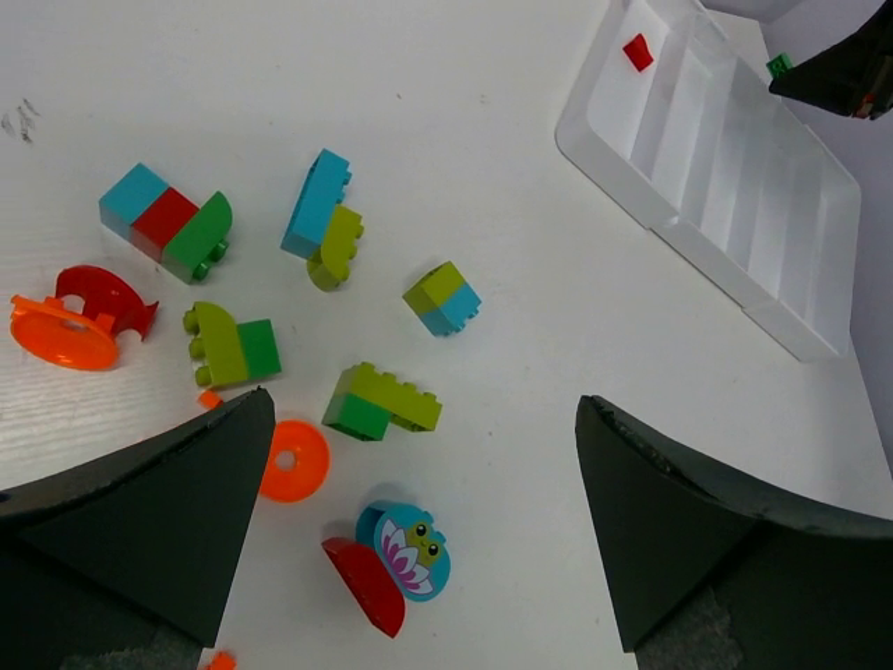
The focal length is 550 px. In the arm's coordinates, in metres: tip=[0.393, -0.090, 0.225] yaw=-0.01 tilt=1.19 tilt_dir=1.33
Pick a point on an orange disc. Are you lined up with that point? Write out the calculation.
Orange disc: pixel (286, 485)
Going straight down, the gripper lands at: (264, 441)
Gap right in the image: about 0.011 m
Gap up in the image: about -0.026 m
Image right, in the arm's axes = (cos(yaw), sin(yaw)) = (cos(-0.01), sin(-0.01)) = (1.000, -0.010)
Image up, in the arm's axes = (-sin(yaw), cos(yaw)) = (0.010, 1.000)
Move = gap right * image right + gap up * image up = 0.011 * (1.000, -0.010) + (-0.026) * (0.010, 1.000) = (0.011, -0.026) m
New position = tip + move = (0.393, -0.090) + (0.011, -0.026) = (0.404, -0.116) m
Length of the move = sqrt(0.011^2 + (-0.026)^2) = 0.028 m
Lined up (within 0.02 m)? 0.028 >= 0.02, so no
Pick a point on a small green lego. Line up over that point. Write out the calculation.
Small green lego: pixel (352, 415)
Going straight down, the gripper lands at: (264, 441)
Gap right in the image: about 0.045 m
Gap up in the image: about 0.015 m
Image right, in the arm's axes = (cos(yaw), sin(yaw)) = (cos(-0.01), sin(-0.01)) = (1.000, -0.010)
Image up, in the arm's axes = (-sin(yaw), cos(yaw)) = (0.010, 1.000)
Move = gap right * image right + gap up * image up = 0.045 * (1.000, -0.010) + 0.015 * (0.010, 1.000) = (0.045, 0.015) m
New position = tip + move = (0.393, -0.090) + (0.045, 0.015) = (0.438, -0.075) m
Length of the move = sqrt(0.045^2 + 0.015^2) = 0.047 m
Lined up before the move (within 0.02 m)? 0.047 >= 0.02, so no
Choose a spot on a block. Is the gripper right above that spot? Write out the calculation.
Block: pixel (327, 180)
Going straight down, the gripper lands at: (264, 441)
Gap right in the image: about 0.017 m
Gap up in the image: about 0.162 m
Image right, in the arm's axes = (cos(yaw), sin(yaw)) = (cos(-0.01), sin(-0.01)) = (1.000, -0.010)
Image up, in the arm's axes = (-sin(yaw), cos(yaw)) = (0.010, 1.000)
Move = gap right * image right + gap up * image up = 0.017 * (1.000, -0.010) + 0.162 * (0.010, 1.000) = (0.019, 0.162) m
New position = tip + move = (0.393, -0.090) + (0.019, 0.162) = (0.412, 0.072) m
Length of the move = sqrt(0.019^2 + 0.162^2) = 0.163 m
Lined up (within 0.02 m)? 0.163 >= 0.02, so no
